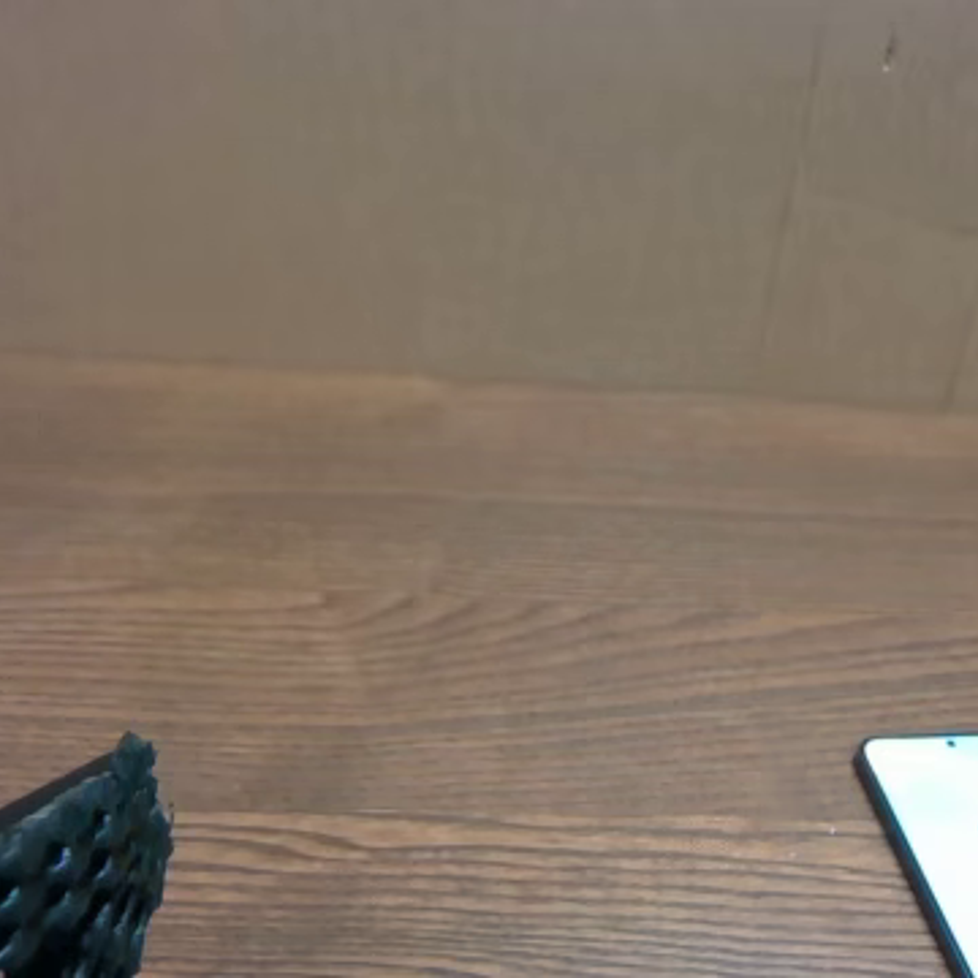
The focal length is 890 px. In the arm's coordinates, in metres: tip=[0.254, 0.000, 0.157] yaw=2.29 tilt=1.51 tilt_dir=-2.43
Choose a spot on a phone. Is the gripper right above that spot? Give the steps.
Phone: pixel (933, 775)
Spot straight below the gripper: below the picture
Offset right in the picture ≈ 0.144 m
Offset up in the picture ≈ 0.164 m
Picture right, in the arm's axes = (cos(yaw), sin(yaw)) = (cos(2.29), sin(2.29)) = (-0.659, 0.752)
Picture up, in the arm's axes = (-sin(yaw), cos(yaw)) = (-0.752, -0.659)
Move = offset right × picture right + offset up × picture up = 0.144 × (-0.659, 0.752) + 0.164 × (-0.752, -0.659) = (-0.218, 0.000) m
New position = tip + move = (0.254, 0.000) + (-0.218, 0.000) = (0.036, 0.000) m
Length of the move = √((-0.218)² + 0.000²) = 0.218 m
Lined up (within 0.02 m)? 0.218 ≥ 0.02, so no
